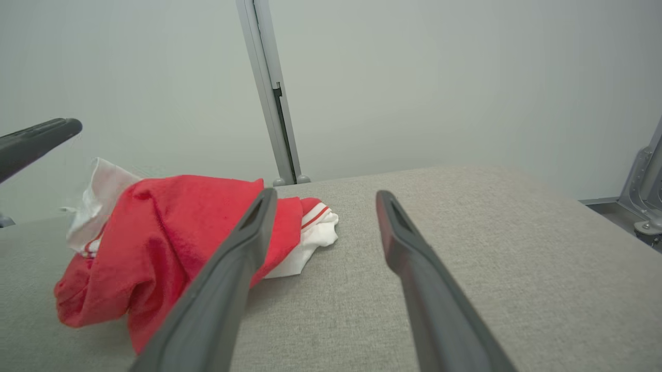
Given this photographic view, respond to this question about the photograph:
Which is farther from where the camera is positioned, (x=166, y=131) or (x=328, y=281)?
(x=166, y=131)

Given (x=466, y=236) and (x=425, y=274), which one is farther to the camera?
(x=466, y=236)

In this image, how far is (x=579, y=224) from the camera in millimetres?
255

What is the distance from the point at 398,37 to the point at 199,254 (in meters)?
0.578

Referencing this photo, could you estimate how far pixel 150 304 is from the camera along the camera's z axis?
0.611ft

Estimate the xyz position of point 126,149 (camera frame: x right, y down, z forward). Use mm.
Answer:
(-551, -96, 676)

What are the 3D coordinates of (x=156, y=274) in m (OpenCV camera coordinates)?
(-0.130, 0.068, 0.188)

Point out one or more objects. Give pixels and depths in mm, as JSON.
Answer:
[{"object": "garment", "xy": [170, 228], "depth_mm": 201}]

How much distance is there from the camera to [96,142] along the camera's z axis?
2.191 feet

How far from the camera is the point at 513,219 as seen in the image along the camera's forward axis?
273 millimetres

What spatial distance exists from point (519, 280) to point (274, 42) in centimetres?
60.4

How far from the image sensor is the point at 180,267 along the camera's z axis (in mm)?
200

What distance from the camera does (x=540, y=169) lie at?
0.688m

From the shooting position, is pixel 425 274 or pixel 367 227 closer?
pixel 425 274

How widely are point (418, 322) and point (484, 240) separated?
0.752ft

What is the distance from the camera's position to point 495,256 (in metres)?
0.231

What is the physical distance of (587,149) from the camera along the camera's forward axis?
653mm

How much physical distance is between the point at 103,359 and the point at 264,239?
219 mm
